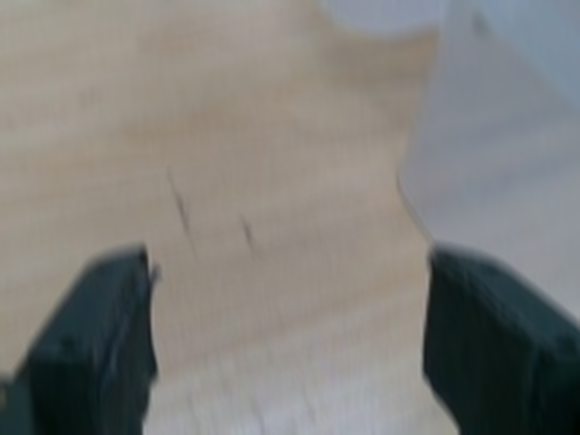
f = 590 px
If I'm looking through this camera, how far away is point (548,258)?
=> 6.8 in
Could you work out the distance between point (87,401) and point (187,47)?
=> 9.3 in
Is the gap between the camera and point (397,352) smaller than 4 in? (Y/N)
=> N
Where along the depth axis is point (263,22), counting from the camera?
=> 11.5 in
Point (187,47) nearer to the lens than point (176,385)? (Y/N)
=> N
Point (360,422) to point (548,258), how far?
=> 2.9 in
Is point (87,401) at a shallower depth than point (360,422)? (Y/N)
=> Y
